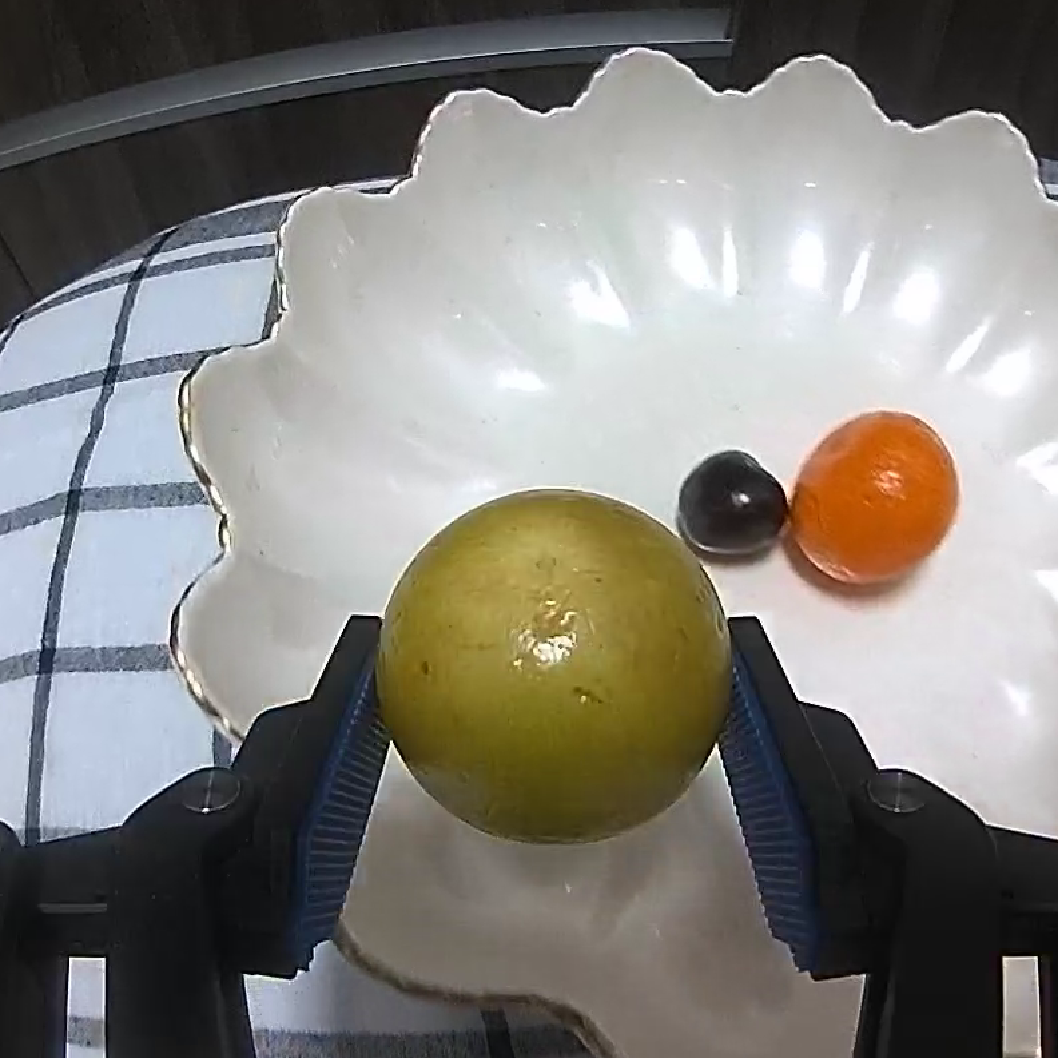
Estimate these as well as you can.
Any idea how wide the dark grape is?
Answer:
Roughly 2.7 cm.
If you stretched a string from the white scalloped bowl located at x=631, y=282 straight to the blue-and-white checked cloth located at x=44, y=522, how long would it be?
Answer:
Roughly 20.5 cm.
The white scalloped bowl — depth?
Answer:
Roughly 25.8 cm.
